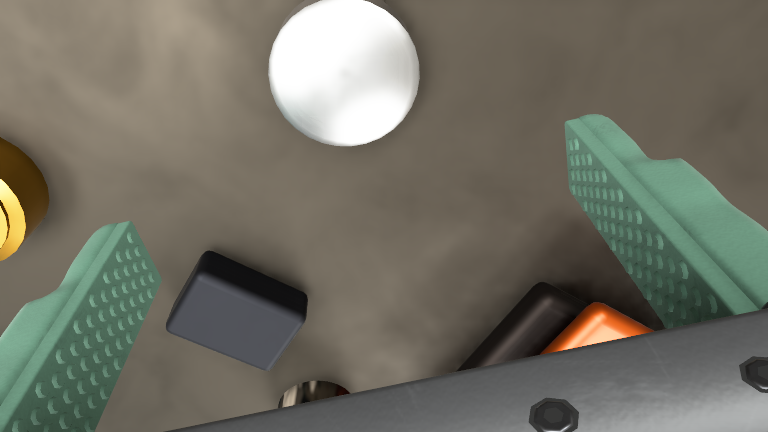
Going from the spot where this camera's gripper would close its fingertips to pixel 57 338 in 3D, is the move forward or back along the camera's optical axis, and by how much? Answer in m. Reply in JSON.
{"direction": "back", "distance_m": 0.040}

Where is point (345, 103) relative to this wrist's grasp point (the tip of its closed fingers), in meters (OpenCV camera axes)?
(-0.006, -0.039, 0.069)

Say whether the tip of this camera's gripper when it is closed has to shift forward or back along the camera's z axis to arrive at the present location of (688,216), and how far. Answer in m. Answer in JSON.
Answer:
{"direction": "back", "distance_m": 0.053}

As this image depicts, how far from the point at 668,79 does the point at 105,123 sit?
233 mm

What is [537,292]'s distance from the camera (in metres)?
0.288

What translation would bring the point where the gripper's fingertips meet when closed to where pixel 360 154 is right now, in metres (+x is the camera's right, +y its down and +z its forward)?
(-0.002, -0.024, 0.102)

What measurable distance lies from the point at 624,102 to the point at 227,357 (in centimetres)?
22.8

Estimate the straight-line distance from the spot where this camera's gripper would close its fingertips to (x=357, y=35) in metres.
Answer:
0.084

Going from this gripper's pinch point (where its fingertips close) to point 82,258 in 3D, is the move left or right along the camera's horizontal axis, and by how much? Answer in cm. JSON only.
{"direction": "left", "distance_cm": 6.2}

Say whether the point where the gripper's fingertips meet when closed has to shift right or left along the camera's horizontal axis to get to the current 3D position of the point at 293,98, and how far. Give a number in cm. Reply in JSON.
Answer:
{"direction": "left", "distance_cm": 2.6}

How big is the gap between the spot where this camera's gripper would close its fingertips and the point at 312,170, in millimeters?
108

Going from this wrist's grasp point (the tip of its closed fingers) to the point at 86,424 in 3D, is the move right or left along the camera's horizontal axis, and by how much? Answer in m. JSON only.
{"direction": "left", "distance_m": 0.050}

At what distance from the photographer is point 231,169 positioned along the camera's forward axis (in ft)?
0.835

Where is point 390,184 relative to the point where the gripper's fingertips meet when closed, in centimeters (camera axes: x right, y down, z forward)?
(1.1, -1.1, 11.0)

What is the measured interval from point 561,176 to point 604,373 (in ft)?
0.705

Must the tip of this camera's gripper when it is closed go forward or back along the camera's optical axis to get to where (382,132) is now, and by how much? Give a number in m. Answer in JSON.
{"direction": "forward", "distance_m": 0.077}

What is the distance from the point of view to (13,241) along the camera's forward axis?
24.0 centimetres

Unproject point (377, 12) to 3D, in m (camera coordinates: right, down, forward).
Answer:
(-0.002, -0.071, 0.207)

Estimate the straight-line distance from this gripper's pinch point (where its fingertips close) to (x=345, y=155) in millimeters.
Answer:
105

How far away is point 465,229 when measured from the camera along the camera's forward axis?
276 millimetres
